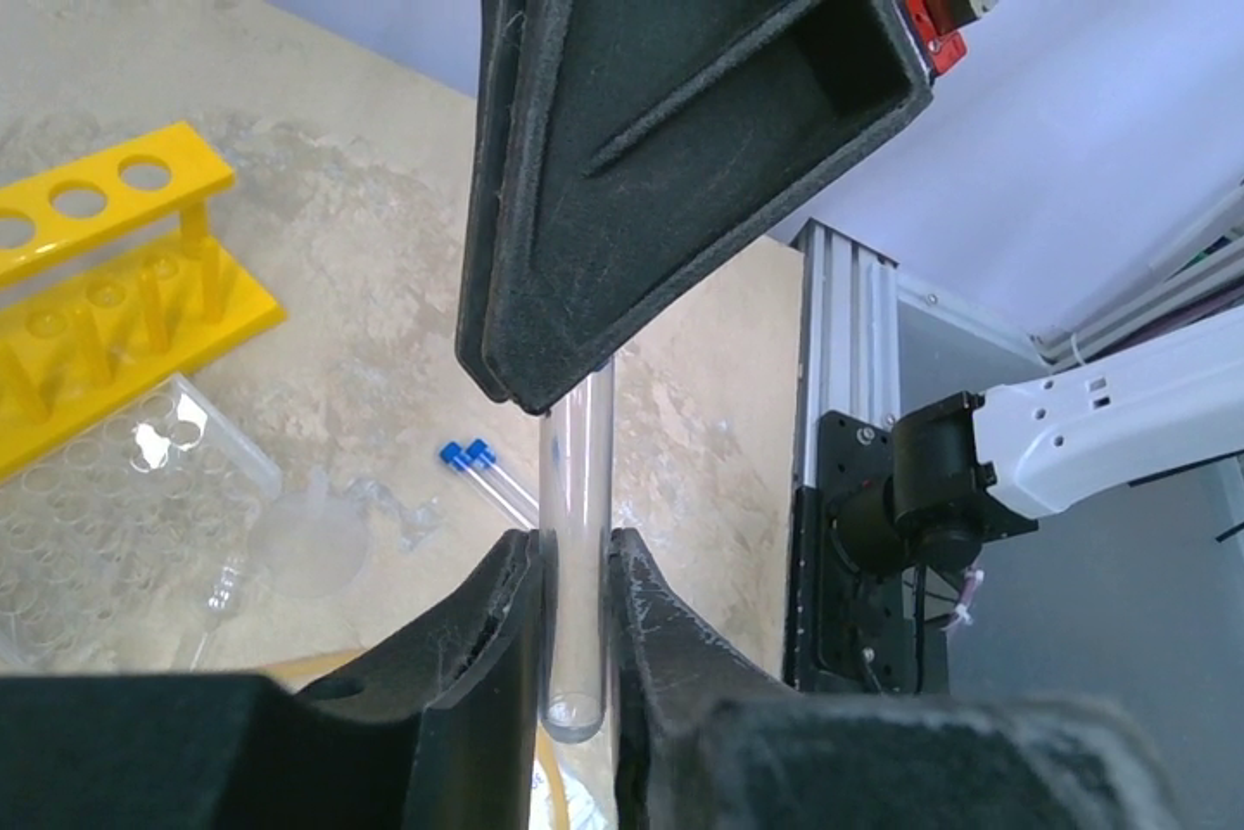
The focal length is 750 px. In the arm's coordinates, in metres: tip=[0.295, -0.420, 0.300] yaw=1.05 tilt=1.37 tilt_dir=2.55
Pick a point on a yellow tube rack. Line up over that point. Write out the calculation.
Yellow tube rack: pixel (2, 388)
Going straight down, the gripper lands at: (576, 547)
Gap right in the picture ≈ -0.215 m
Gap up in the picture ≈ 0.142 m
Picture right, in the arm's axes = (cos(yaw), sin(yaw)) = (cos(1.05), sin(1.05)) = (0.498, 0.867)
Picture up, in the arm's axes = (-sin(yaw), cos(yaw)) = (-0.867, 0.498)
Move = gap right * picture right + gap up * picture up = -0.215 * (0.498, 0.867) + 0.142 * (-0.867, 0.498) = (-0.230, -0.116) m
Goal = tip + move = (0.295, -0.420) + (-0.230, -0.116) = (0.065, -0.536) m
Distance to move = sqrt((-0.230)^2 + (-0.116)^2) = 0.258 m
Already lined up (within 0.02 m)? 0.258 >= 0.02, so no
